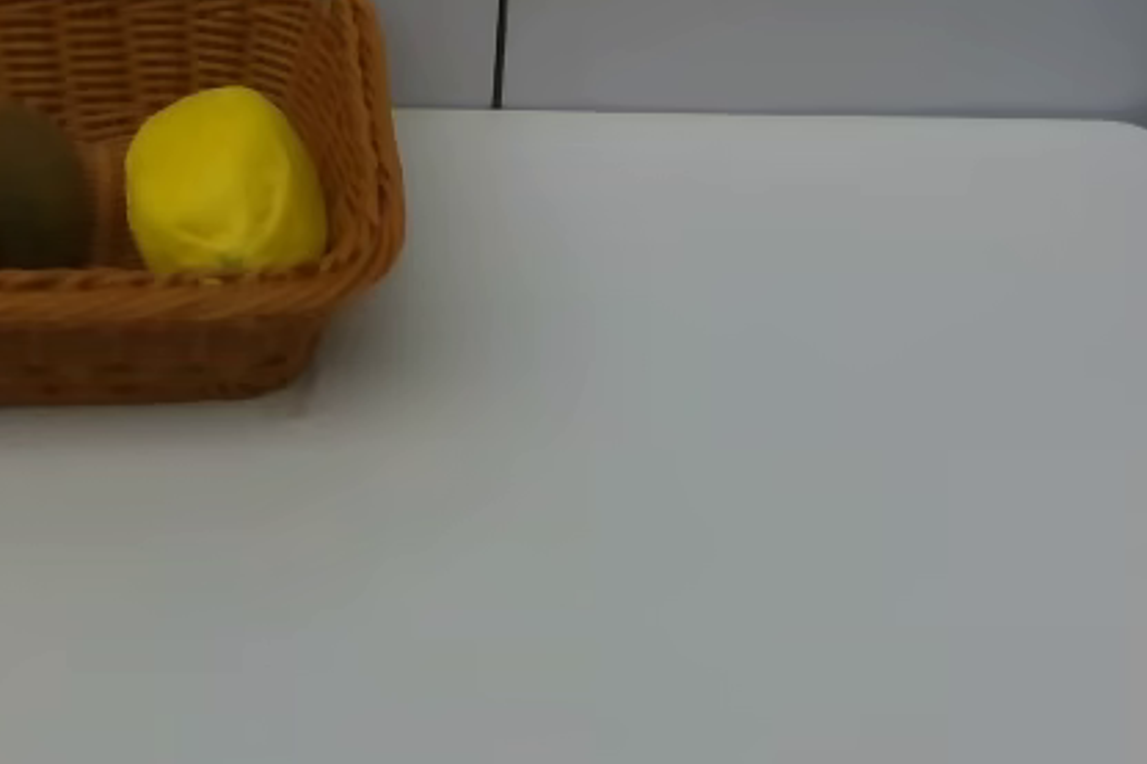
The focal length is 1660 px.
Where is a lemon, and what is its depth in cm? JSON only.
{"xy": [219, 169], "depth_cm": 46.5}
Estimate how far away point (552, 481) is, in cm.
47.7
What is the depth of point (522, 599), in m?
0.447
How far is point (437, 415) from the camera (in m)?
0.495
